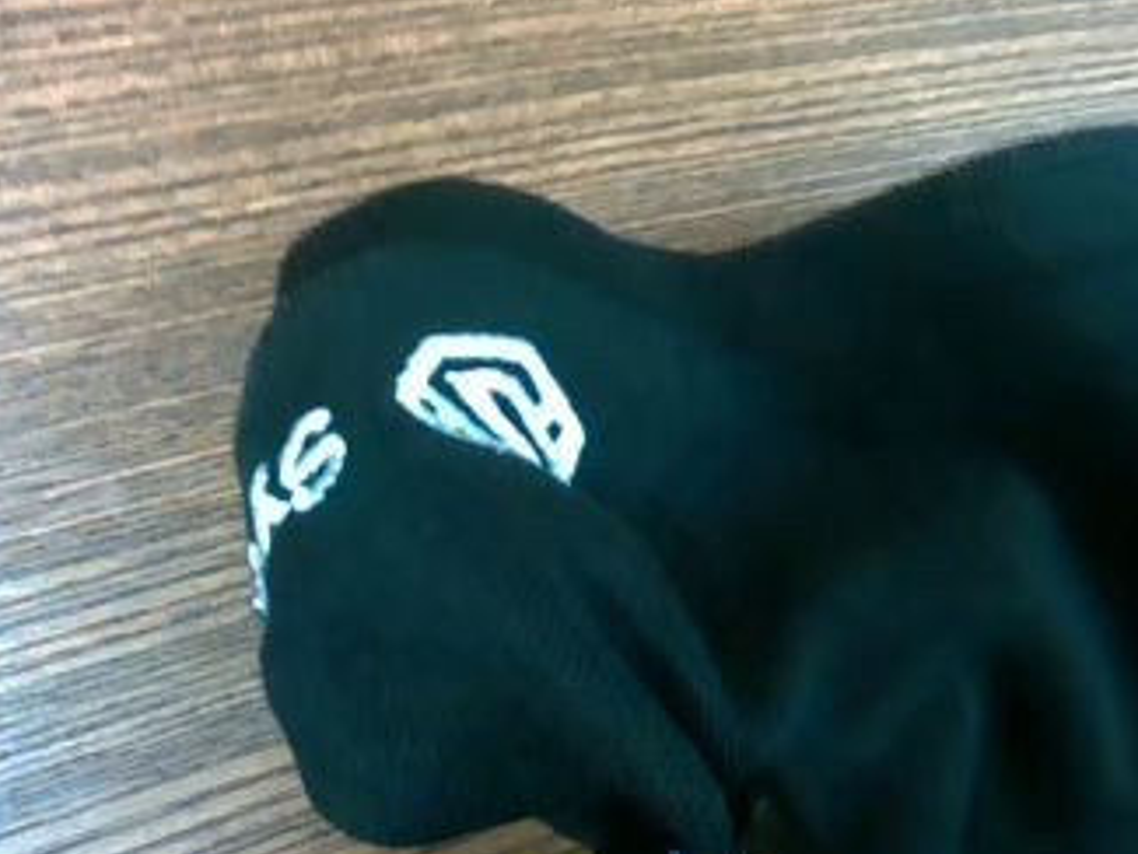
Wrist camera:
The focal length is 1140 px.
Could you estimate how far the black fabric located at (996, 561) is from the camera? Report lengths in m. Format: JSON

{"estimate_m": 0.145}

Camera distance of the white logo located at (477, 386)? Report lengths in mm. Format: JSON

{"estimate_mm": 126}

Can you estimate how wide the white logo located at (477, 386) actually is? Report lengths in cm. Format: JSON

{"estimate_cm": 1.3}

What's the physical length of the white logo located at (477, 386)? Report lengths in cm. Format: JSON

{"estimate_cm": 2.1}

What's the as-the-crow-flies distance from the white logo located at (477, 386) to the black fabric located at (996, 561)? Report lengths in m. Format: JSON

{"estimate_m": 0.068}

